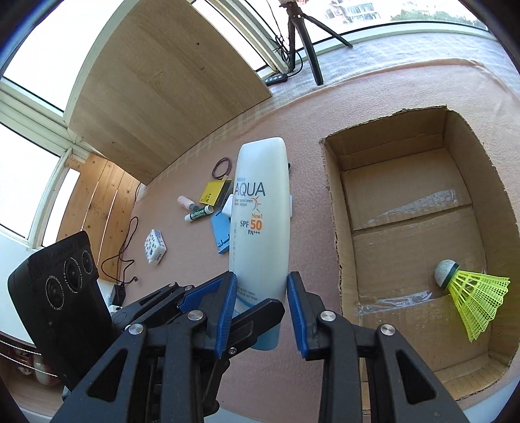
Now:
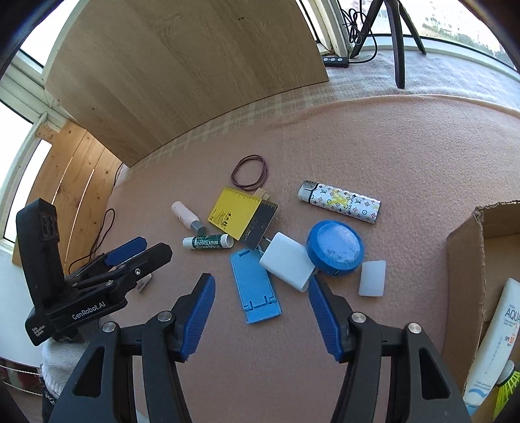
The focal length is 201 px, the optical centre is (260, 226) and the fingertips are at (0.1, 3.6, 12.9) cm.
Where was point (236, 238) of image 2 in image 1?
[213, 205]
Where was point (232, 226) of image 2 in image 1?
[211, 200]
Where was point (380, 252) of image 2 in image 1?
[291, 192]
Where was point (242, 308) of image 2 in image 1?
[217, 245]
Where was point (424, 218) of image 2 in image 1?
[321, 165]
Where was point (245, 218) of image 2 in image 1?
[217, 193]
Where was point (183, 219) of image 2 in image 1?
[184, 205]
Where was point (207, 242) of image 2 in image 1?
[197, 213]
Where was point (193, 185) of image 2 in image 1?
[190, 185]
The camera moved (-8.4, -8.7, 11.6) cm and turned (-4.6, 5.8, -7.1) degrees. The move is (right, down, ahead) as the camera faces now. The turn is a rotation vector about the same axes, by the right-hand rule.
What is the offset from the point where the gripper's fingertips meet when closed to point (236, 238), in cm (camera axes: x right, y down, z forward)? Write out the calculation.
Match in image 1: (213, 205)
Lens distortion: small
Corrected for the turn = (213, 205) rotated by (4.6, -5.8, 7.1) degrees = (194, 180)
Parallax in y = 180 − 238 = -58 px
Pixels from centre = 180 − 226 = -46 px
Depth = (focal length × move down − pixels from centre × move ahead) / parallax = (201 × (-8.7) − (-46) × 11.6) / (-58) = (-1748.7 − (-533.6)) / (-58) = -1215.1 / (-58) = 20.9 cm
Right of the camera = (x − centre x) × depth / focal length = (236 − 260) × 20.9 / 201 = -2.5 cm
Down from the camera = (y − centre y) × depth / focal length = (238 − 226) × 20.9 / 201 = 1.2 cm
Offset = (right, down, depth) − fingertips = (-2.5, 1.2, 20.9) − (0.1, 3.6, 12.9) = (-2.6, -2.4, 8.0) cm
Between the fingers? no
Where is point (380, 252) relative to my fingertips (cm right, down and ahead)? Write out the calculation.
Match in image 1: (291, 192)
Lens distortion: too large to triangulate
Depth ≈ 15.3 cm
Right of the camera ≈ 10.5 cm
Down from the camera ≈ 2.3 cm
Offset = (right, down, depth) − fingertips = (10.5, 2.3, 15.3) − (0.1, 3.6, 12.9) = (10.4, -1.3, 2.4) cm
Between the fingers? no
